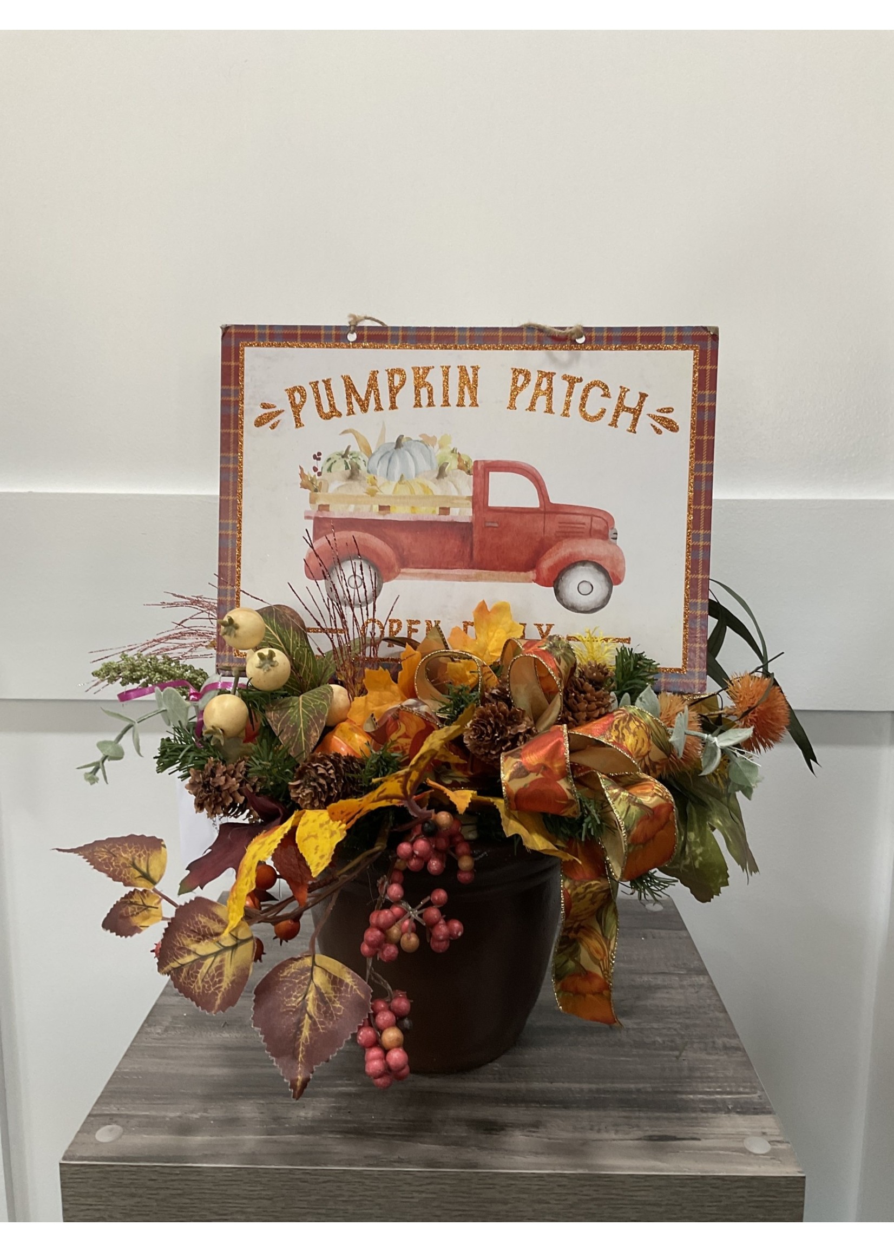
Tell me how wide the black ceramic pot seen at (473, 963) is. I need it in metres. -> It measures about 0.144 m.
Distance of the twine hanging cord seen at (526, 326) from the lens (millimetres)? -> That's 761 mm.
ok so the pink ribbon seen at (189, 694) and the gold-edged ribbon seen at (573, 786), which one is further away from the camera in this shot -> I'd go with the pink ribbon.
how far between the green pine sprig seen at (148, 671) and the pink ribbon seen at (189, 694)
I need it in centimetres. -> I get 3.0 cm.
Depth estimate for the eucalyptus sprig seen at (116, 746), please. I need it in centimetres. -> About 65.6 cm from the camera.
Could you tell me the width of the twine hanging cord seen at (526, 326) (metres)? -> It measures about 0.003 m.
